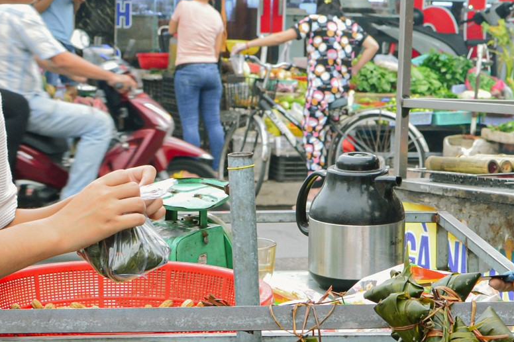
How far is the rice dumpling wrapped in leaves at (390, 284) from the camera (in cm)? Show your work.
Endpoints: (364, 298), (410, 271)
Actual span ≈ 9.7 cm
Span in pixels = √((410 - 364)² + (298 - 271)²) = 53 px
Focal length ≈ 1000 px
Depth = focal length × actual span / span in pixels = 1000 × 9.7 / 53 = 183.0 cm
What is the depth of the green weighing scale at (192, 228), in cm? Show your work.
Endpoints: (192, 177), (192, 262)
Actual span ≈ 23.3 cm
Span in pixels = 262 - 177 = 85 px
Depth = focal length × actual span / span in pixels = 1000 × 23.3 / 85 = 274.1 cm
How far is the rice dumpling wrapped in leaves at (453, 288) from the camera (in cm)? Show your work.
Endpoints: (432, 283), (478, 281)
Actual span ≈ 8.6 cm
Span in pixels = √((478 - 432)² + (283 - 281)²) = 46 px
Depth = focal length × actual span / span in pixels = 1000 × 8.6 / 46 = 187.0 cm
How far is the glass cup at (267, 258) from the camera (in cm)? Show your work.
Endpoints: (263, 237), (263, 278)
Actual span ≈ 12.0 cm
Span in pixels = 278 - 237 = 41 px
Depth = focal length × actual span / span in pixels = 1000 × 12.0 / 41 = 292.7 cm
